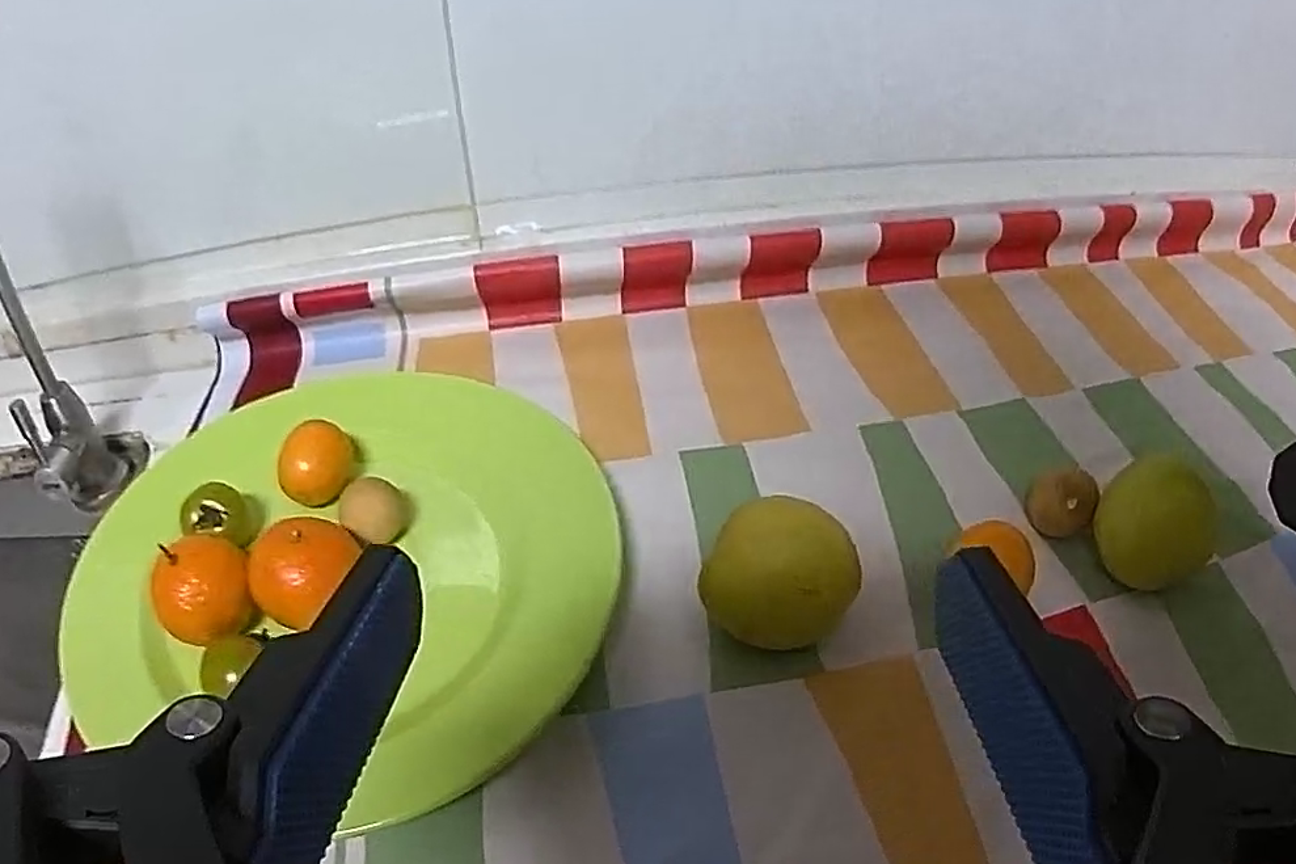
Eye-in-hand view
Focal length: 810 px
Which sits in front relative to the camera, the big yellow-green fruit @ [785, 568] or the pale round fruit @ [370, 509]?
1. the pale round fruit
2. the big yellow-green fruit
=> 2.
Can you tell whether the big yellow-green fruit @ [785, 568] is broader than 0.025 m?
1. No
2. Yes
=> 2.
how far away is the big yellow-green fruit @ [785, 568] from the pale round fruit @ [370, 509]
1. 0.067 m
2. 0.044 m
3. 0.150 m
4. 0.100 m
=> 3.
At what distance from the camera does the green plate appear?
1. 0.080 m
2. 0.043 m
3. 0.151 m
4. 0.283 m
=> 4.
